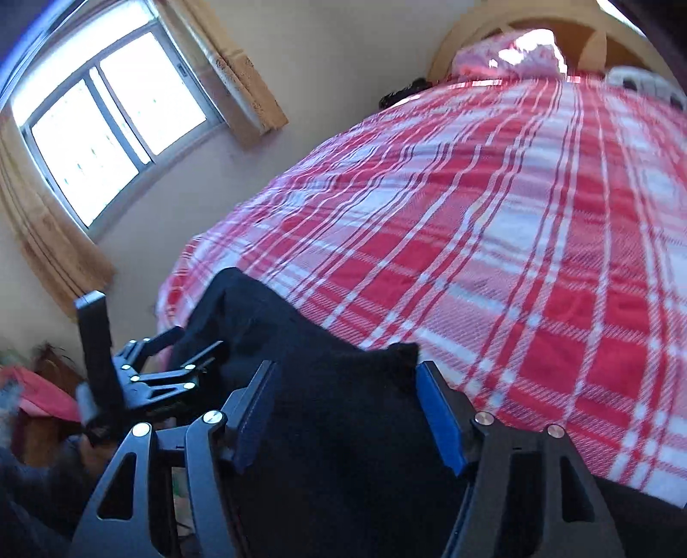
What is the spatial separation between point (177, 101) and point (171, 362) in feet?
5.127

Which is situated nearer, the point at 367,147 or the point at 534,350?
the point at 534,350

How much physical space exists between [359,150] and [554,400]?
504 mm

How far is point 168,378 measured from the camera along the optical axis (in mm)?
177

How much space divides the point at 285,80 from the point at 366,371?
5.736 ft

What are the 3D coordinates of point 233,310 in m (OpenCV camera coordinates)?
(-0.108, 0.015, 0.235)

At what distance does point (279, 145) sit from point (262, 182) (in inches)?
9.91

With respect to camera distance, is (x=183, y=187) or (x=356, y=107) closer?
(x=183, y=187)

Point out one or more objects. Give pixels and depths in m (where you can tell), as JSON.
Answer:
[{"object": "window", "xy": [112, 125]}, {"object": "black pants", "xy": [335, 451], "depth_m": 0.119}]

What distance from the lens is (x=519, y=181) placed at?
7.89 inches

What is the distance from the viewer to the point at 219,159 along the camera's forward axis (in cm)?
117.1

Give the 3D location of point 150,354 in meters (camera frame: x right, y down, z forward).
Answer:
(-0.226, 0.068, 0.239)

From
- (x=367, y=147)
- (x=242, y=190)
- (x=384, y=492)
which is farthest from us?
(x=242, y=190)

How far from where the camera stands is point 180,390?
0.537ft

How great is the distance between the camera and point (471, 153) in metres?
0.268

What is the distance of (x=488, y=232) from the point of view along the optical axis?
180mm

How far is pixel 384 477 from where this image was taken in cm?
10.1

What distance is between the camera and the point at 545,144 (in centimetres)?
21.9
